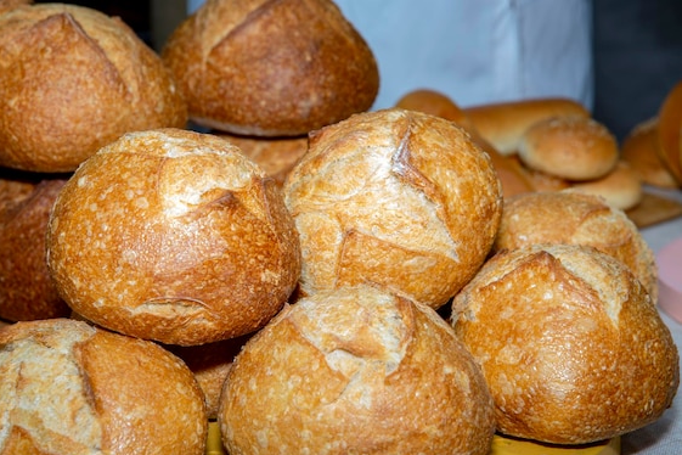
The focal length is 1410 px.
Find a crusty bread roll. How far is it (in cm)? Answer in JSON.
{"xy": [355, 399], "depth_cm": 84.5}
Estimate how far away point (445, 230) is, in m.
0.947
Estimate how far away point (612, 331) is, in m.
0.924
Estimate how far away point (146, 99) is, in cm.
111.7
